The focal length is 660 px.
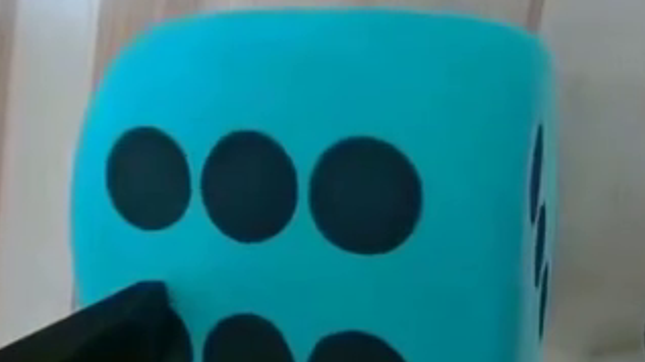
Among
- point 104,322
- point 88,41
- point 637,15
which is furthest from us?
point 88,41

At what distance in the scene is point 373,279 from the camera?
9.5cm

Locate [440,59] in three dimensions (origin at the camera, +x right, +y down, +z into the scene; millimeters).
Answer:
(17, -17, 93)

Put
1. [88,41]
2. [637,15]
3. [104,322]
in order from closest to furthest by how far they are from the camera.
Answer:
[104,322], [637,15], [88,41]

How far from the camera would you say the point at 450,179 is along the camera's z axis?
9.1cm

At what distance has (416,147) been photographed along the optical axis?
0.302 ft

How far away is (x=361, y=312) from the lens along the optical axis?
0.315 ft

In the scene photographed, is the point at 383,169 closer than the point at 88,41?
Yes

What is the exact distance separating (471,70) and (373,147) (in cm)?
1.7

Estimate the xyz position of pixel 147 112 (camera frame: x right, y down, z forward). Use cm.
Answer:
(-2.7, -1.1, 10.6)

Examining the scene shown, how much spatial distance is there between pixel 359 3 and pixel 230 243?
0.10 meters

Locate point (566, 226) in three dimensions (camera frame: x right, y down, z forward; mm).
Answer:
(61, 11, 161)

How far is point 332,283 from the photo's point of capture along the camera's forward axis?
0.318 feet

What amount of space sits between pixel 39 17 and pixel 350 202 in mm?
167

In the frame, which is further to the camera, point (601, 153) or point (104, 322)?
point (601, 153)

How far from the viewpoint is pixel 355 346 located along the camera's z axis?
97 mm

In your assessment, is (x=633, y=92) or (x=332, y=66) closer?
(x=332, y=66)

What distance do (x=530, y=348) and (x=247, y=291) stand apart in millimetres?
44

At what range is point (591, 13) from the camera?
155mm

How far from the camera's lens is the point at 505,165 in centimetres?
9.0

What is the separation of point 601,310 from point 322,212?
0.10 meters

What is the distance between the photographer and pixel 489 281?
0.298ft
